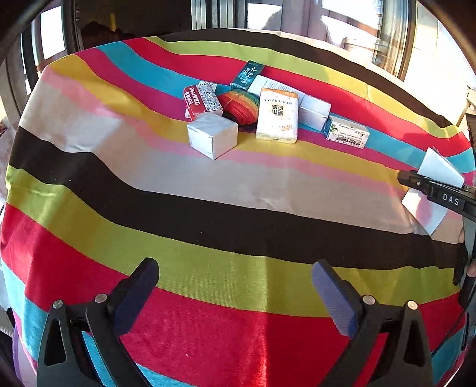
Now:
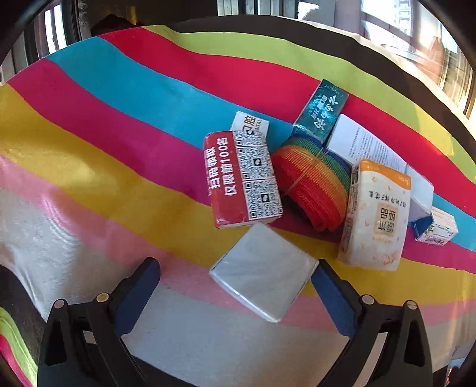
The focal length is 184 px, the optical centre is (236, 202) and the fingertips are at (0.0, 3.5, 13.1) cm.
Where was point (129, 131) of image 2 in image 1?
[144, 90]
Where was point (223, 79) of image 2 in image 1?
[194, 67]
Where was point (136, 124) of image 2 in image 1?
[147, 88]
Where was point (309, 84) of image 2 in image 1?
[241, 64]
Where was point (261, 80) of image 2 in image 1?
[215, 66]
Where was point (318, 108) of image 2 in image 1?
[244, 74]
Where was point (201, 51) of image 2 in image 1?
[180, 52]
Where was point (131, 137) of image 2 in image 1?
[146, 93]
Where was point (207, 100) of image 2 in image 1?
[184, 78]
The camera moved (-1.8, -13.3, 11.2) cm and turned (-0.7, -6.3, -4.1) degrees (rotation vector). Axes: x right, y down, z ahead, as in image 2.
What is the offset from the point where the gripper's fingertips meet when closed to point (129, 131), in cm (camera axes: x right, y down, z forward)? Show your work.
Same point in image 1: (144, 90)
Lens distortion: too large to triangulate
Depth ~ 13.7 cm
Right of the camera ~ -9.6 cm
Down from the camera ~ -6.5 cm
Offset = (right, down, depth) - fingertips = (-9.6, -6.5, 13.7) - (0.0, 3.5, 13.1) = (-9.6, -10.0, 0.6) cm
Would the fingertips close on that exact spot? no
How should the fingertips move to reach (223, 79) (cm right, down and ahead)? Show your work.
Same point in image 1: (194, 67)
Lens distortion: too large to triangulate
Depth ~ 17.8 cm
Right of the camera ~ -1.4 cm
Down from the camera ~ -14.4 cm
Offset = (right, down, depth) - fingertips = (-1.4, -14.4, 17.8) - (0.0, 3.5, 13.1) = (-1.4, -17.9, 4.7) cm
Would the fingertips close on that exact spot? no
